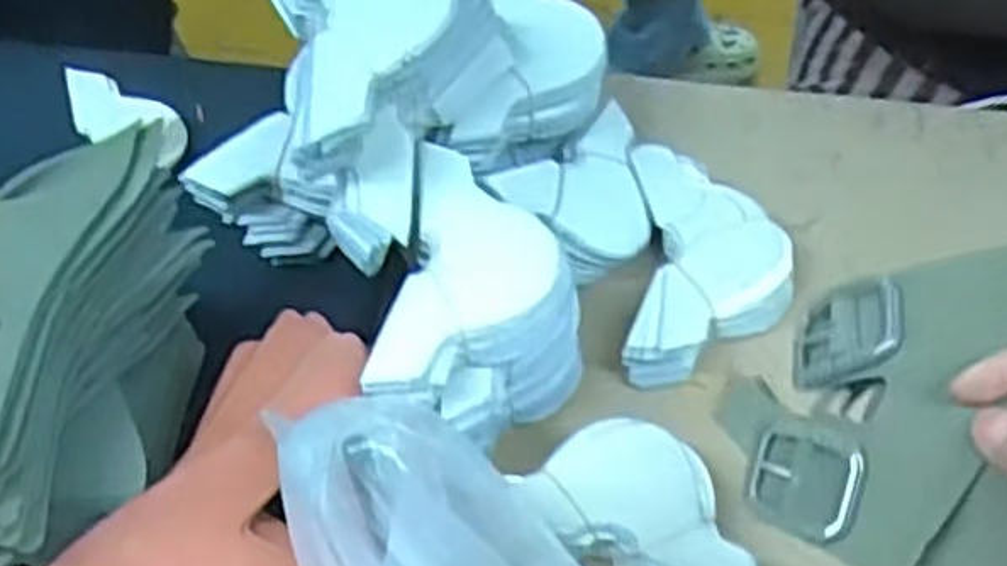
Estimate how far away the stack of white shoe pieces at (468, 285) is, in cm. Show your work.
Edges: (424, 144), (490, 449)
Real size ≈ 18.1 cm
Size in pixels = √((490 - 424)² + (449 - 144)²) = 312 px
Focal length ≈ 1100 px
Depth = focal length × real size / size in pixels = 1100 × 18.1 / 312 = 63.8 cm
